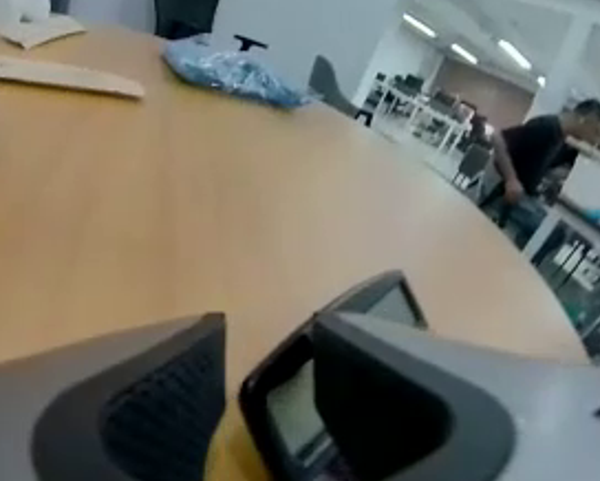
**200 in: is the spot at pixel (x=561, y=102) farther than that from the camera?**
no

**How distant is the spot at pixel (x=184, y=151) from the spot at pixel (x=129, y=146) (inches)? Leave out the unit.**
2.0

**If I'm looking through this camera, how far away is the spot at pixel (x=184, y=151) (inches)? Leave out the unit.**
10.8

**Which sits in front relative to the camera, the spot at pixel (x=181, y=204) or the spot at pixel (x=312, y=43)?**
spot at pixel (x=181, y=204)

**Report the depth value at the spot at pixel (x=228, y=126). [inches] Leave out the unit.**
14.2

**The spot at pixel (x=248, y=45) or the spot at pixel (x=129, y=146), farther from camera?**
spot at pixel (x=248, y=45)

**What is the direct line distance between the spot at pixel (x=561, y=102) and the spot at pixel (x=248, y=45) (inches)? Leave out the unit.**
113.9

